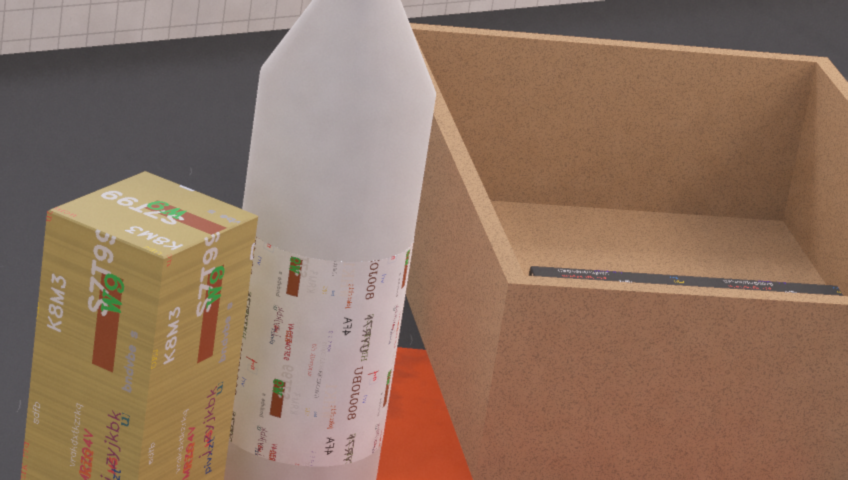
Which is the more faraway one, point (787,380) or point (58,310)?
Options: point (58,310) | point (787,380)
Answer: point (787,380)
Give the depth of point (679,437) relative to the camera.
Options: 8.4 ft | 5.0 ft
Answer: 5.0 ft
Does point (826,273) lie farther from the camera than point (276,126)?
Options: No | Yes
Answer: Yes
